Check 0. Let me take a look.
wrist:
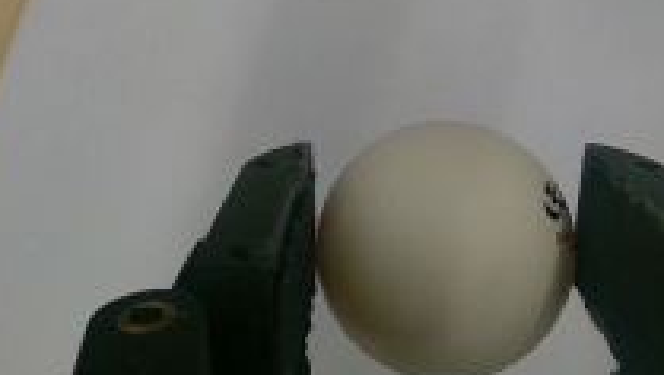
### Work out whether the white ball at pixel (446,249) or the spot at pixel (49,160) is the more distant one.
spot at pixel (49,160)

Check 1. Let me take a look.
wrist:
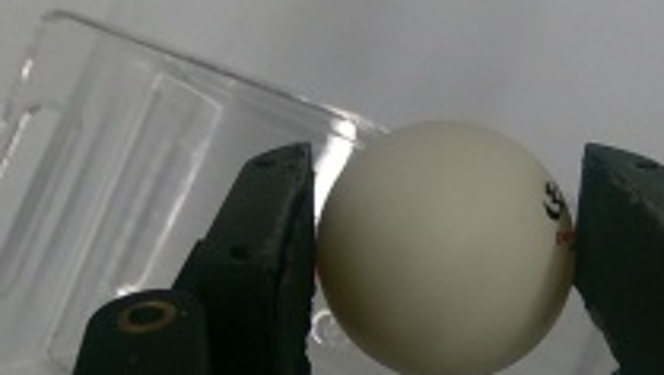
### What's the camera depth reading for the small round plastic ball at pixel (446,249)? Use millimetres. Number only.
83

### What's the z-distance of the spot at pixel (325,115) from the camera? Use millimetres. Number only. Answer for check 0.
288

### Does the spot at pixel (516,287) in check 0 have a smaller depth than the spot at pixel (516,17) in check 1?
Yes.

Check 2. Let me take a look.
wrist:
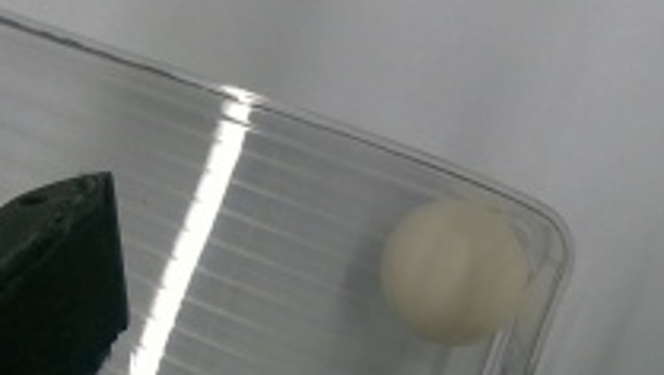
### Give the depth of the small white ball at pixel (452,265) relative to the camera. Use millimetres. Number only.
219

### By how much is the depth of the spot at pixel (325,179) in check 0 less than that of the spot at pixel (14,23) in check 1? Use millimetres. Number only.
88

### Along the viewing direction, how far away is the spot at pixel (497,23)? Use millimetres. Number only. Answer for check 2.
221

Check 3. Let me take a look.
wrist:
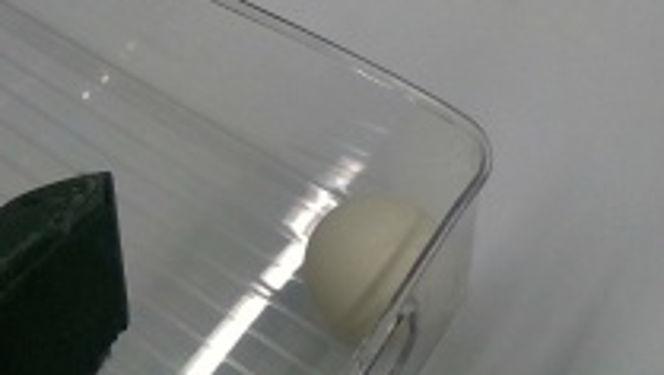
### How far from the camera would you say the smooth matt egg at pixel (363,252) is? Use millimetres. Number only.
185

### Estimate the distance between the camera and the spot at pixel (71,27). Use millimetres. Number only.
288

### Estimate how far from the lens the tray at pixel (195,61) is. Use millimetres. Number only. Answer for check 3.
271

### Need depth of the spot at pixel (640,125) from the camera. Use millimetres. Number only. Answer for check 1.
264

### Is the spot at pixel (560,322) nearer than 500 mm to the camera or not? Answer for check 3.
Yes.

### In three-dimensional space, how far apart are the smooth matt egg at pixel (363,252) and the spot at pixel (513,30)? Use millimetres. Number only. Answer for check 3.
122

